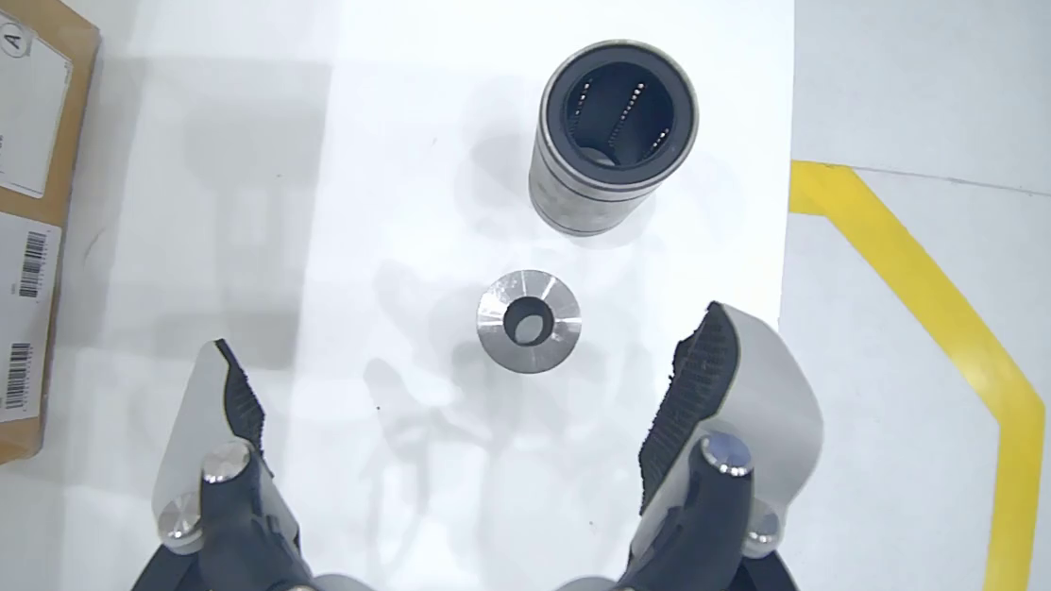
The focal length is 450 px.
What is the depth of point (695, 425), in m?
0.083
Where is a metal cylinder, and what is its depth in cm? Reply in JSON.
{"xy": [618, 109], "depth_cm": 17.2}
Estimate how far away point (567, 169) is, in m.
0.145
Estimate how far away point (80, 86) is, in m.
0.225
